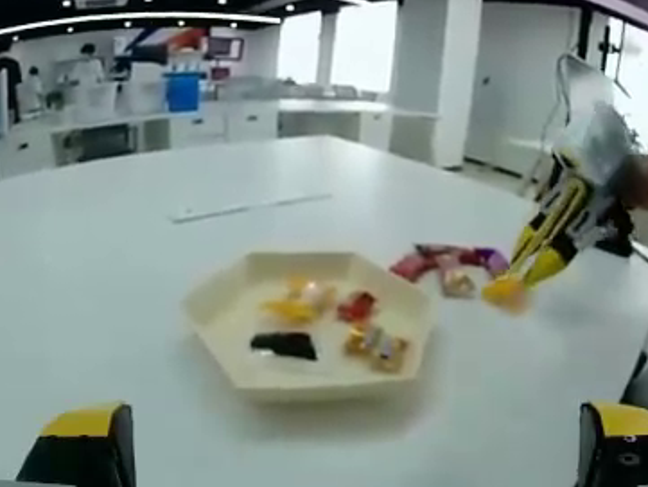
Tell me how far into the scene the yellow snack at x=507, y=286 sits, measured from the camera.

38.5 cm.

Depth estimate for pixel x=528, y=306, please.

39.2 cm.

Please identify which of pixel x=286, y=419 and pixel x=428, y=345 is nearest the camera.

Pixel x=286, y=419.

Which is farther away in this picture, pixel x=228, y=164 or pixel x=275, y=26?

Pixel x=275, y=26.

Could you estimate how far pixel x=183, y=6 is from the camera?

533.2 cm.

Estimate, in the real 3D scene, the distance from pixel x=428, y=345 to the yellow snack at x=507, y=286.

13.1 cm.

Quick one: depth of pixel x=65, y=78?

472.1 cm.

